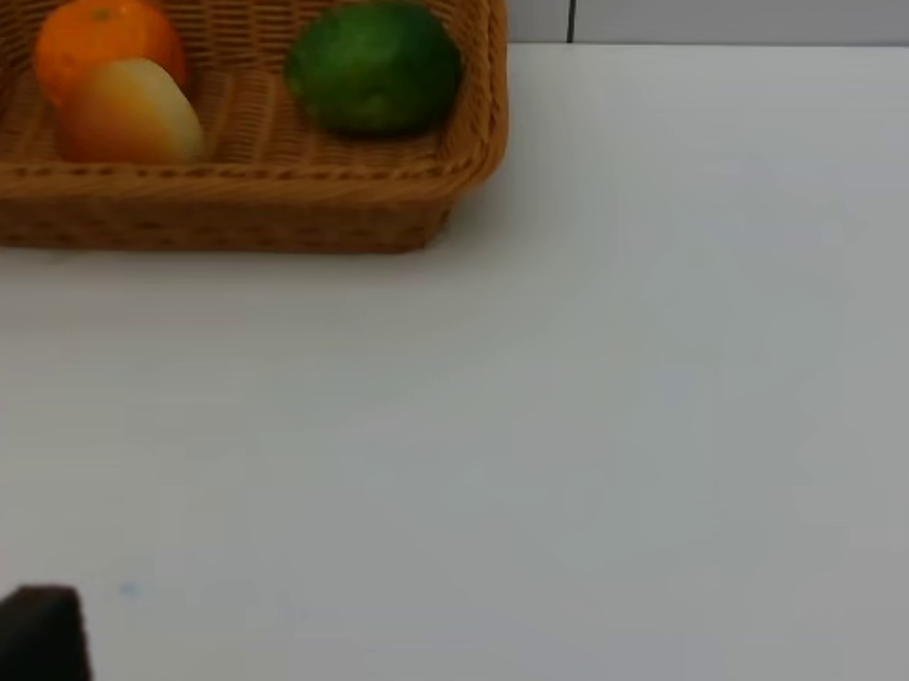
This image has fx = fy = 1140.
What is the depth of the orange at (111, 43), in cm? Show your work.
True size ≈ 6.8 cm
Edge pixels: (34, 54), (177, 35)
Size in pixels = √((177 - 34)² + (54 - 35)²) = 144 px
Depth = focal length × true size / size in pixels = 1140 × 6.8 / 144 = 53.8 cm
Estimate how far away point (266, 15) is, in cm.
62.7
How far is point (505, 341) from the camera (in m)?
0.508
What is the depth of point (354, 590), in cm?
42.3
